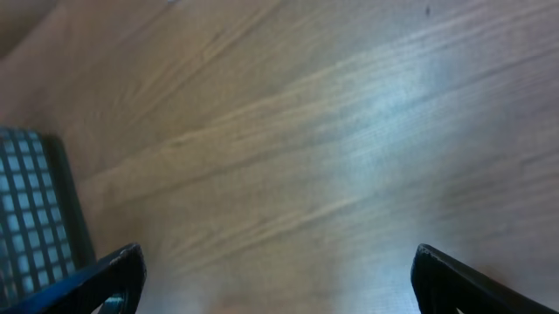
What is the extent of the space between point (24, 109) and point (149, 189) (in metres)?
0.46

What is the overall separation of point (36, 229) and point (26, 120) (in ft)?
1.09

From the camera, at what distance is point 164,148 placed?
483mm

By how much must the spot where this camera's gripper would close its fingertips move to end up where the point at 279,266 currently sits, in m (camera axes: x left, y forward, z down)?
(-0.003, 0.304, 0.121)

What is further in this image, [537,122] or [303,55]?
[303,55]

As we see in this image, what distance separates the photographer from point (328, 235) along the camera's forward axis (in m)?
0.36

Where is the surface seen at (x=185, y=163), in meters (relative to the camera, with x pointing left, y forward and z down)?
(0.150, 0.465, 0.013)

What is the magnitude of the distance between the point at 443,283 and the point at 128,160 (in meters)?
0.55

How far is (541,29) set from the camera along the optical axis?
26.2cm

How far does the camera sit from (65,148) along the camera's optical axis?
0.62m

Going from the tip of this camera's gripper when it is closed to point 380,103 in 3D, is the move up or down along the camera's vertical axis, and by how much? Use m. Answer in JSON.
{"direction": "up", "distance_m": 0.096}

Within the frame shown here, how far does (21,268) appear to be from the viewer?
47.2 centimetres

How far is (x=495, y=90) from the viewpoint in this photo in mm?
279

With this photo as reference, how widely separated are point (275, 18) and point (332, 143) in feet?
0.61

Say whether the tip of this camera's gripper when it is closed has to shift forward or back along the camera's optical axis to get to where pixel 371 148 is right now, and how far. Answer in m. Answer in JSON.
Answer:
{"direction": "forward", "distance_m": 0.240}

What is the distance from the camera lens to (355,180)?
1.135 feet

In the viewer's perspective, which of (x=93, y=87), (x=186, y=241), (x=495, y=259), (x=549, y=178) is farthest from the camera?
(x=93, y=87)

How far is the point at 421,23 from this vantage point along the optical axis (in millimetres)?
305

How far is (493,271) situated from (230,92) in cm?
38.3

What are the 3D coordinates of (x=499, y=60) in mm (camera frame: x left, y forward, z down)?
(-219, 277, -94)

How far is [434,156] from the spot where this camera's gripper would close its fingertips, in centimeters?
27.4

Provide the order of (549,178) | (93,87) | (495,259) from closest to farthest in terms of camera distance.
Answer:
(549,178)
(495,259)
(93,87)

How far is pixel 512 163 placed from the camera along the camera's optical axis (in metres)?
0.28

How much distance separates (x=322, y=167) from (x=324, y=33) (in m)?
0.17

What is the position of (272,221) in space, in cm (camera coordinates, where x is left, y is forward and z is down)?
(0.6, 39.9, 9.2)

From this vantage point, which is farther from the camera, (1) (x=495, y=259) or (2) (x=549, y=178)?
(1) (x=495, y=259)

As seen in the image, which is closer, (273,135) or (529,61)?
(529,61)
